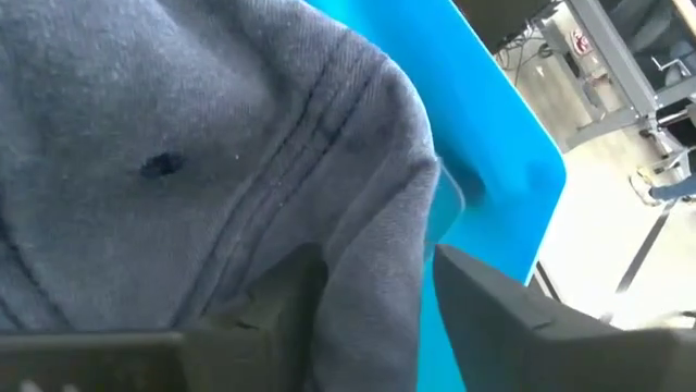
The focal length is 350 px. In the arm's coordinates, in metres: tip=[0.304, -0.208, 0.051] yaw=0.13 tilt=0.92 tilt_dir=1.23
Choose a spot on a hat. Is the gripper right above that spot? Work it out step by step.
Hat: pixel (375, 219)
Where the gripper would land: (380, 258)
Gap right in the image ≈ -0.010 m
Gap up in the image ≈ 0.006 m
Image right, in the arm's axes = (cos(yaw), sin(yaw)) = (cos(0.13), sin(0.13)) = (0.992, 0.130)
Image up, in the arm's axes = (-sin(yaw), cos(yaw)) = (-0.130, 0.992)
Move = gap right × image right + gap up × image up = -0.010 × (0.992, 0.130) + 0.006 × (-0.130, 0.992) = (-0.011, 0.005) m
New position = tip + move = (0.304, -0.208) + (-0.011, 0.005) = (0.293, -0.203) m
Distance to move = √((-0.011)² + 0.005²) = 0.012 m
Lined up (within 0.02 m)? 0.012 < 0.02, so yes
